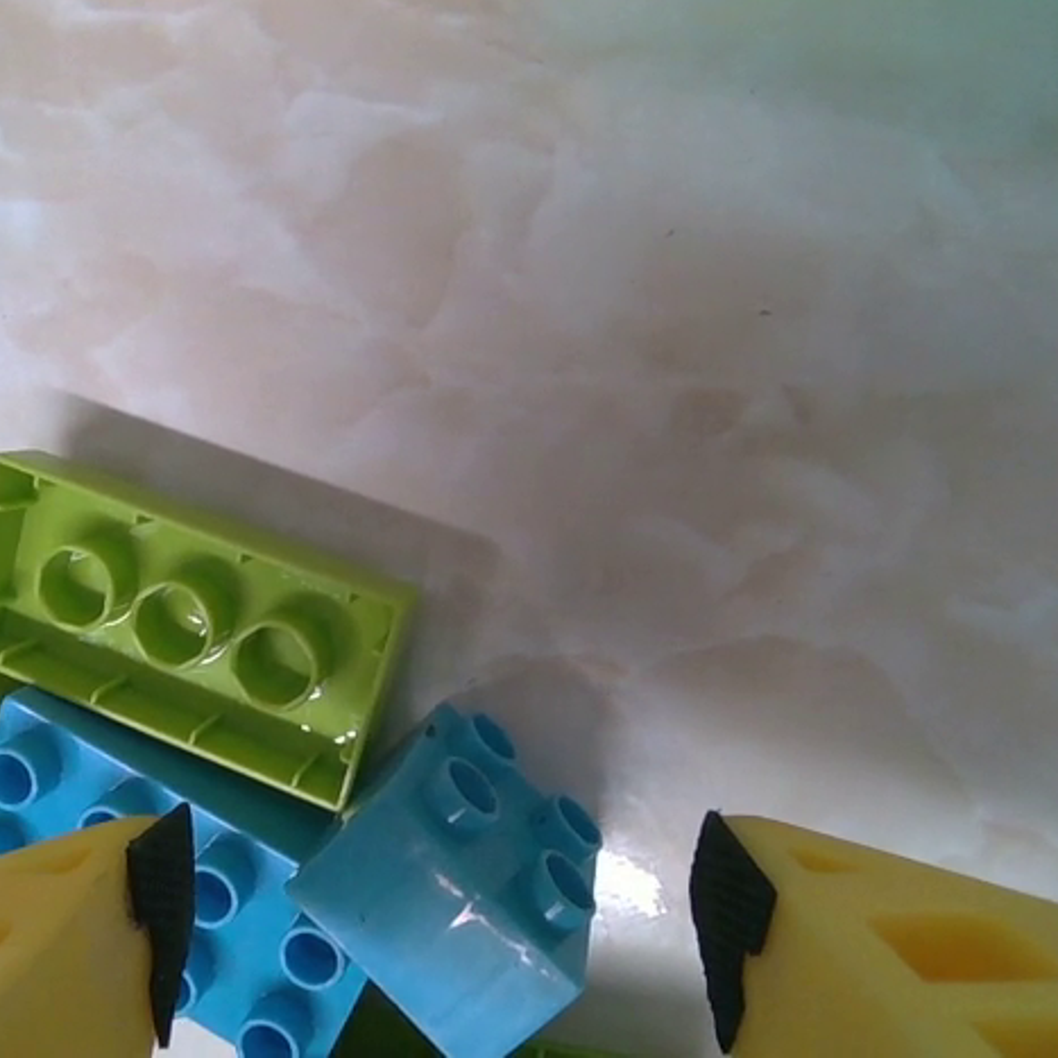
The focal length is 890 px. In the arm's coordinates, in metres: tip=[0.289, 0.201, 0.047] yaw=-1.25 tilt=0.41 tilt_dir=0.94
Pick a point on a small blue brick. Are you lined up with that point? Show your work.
Small blue brick: at (458, 875)
Spot straight below the gripper: (483, 775)
Offset right in the picture ≈ -0.001 m
Offset up in the picture ≈ -0.009 m
Picture right, in the arm's axes = (cos(yaw), sin(yaw)) = (cos(-1.25), sin(-1.25)) = (0.315, -0.949)
Picture up, in the arm's axes = (-sin(yaw), cos(yaw)) = (0.949, 0.315)
Move = offset right × picture right + offset up × picture up = -0.001 × (0.315, -0.949) + (-0.009) × (0.949, 0.315) = (-0.009, -0.002) m
New position = tip + move = (0.289, 0.201) + (-0.009, -0.002) = (0.280, 0.199) m
Distance to move = √((-0.009)² + (-0.002)²) = 0.009 m
Lined up (within 0.02 m)? 0.009 < 0.02, so yes
